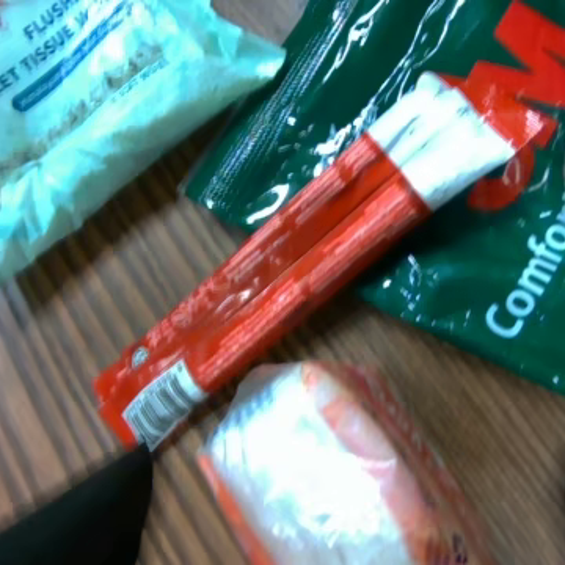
**Question:** The green pouch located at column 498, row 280 never gets reached by a sideways scan starting at the image centre if the scan goes which way, right or left?
**Answer:** left

**Question:** If the green pouch is towed to the left on screen, is it being pulled toward the barcode?
**Answer:** yes

**Question:** If the photo is cropped starting at the lower edge, would the barcode be removed before the green pouch?
**Answer:** yes

**Question:** If someone said the barcode is to the right of the small red-silver packet located at column 335, row 487 in this photo, would they be right?
**Answer:** no

